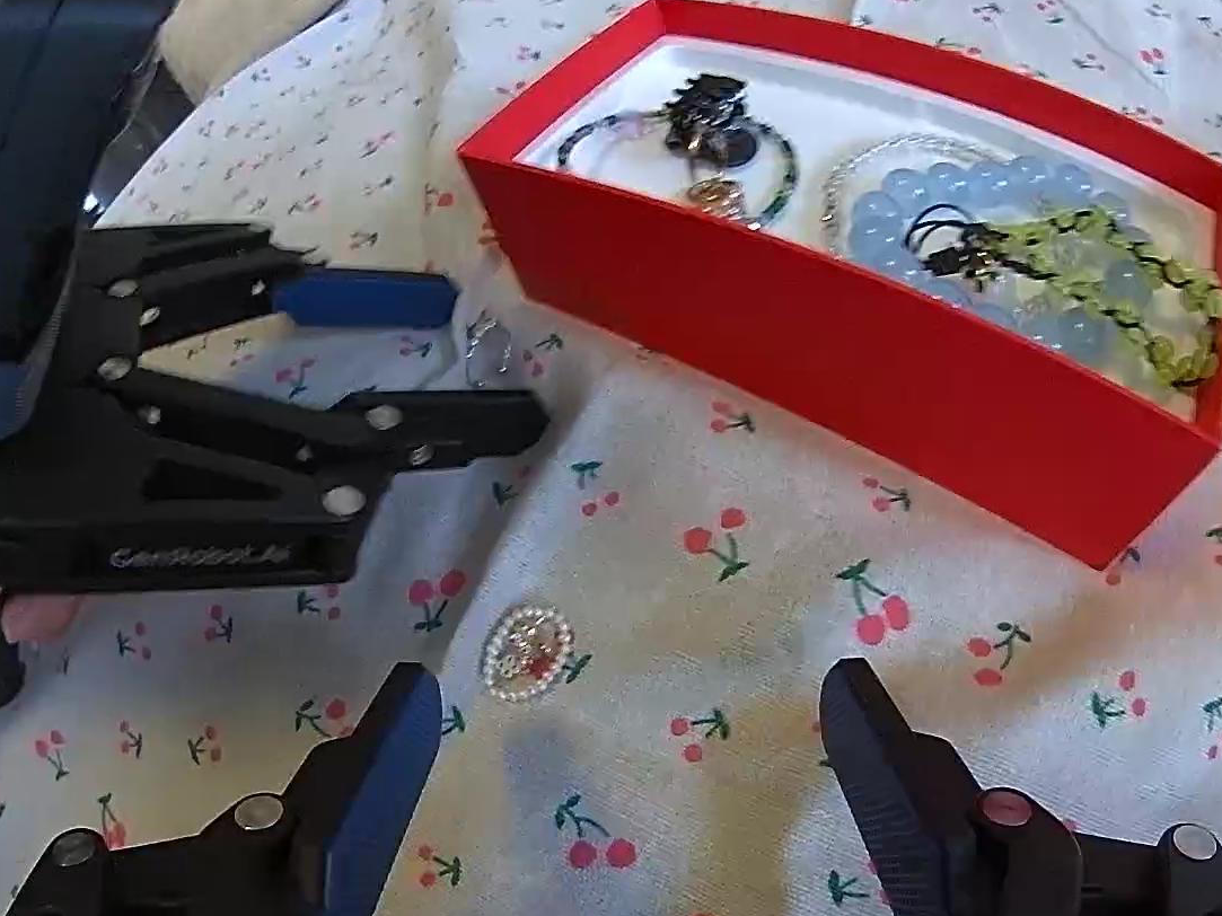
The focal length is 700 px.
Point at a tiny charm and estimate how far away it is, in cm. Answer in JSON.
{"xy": [526, 654], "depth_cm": 14.7}
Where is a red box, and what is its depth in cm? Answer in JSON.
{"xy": [1058, 450], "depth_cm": 11.1}
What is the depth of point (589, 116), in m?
0.17
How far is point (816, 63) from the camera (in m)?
0.17
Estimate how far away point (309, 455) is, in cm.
12.6
